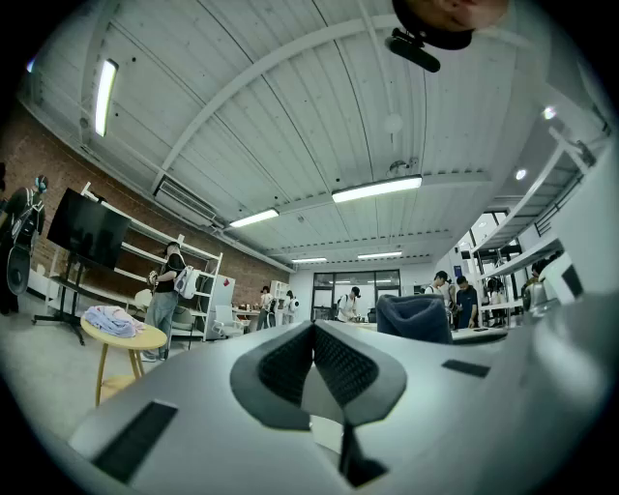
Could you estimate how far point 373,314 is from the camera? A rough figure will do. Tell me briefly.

Close to 14 feet.

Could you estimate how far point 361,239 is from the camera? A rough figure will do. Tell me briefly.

Close to 13 feet.

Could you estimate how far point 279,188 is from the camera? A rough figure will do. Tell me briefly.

Close to 8 feet.

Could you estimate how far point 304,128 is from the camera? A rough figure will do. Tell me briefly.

Close to 5 feet.

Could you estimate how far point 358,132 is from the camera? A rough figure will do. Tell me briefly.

Close to 5 feet.

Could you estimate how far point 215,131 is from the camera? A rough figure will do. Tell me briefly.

Close to 5 feet.

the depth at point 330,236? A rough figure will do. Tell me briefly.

Approximately 13 feet.

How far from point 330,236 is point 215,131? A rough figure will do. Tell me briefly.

Around 11 feet, point to point.

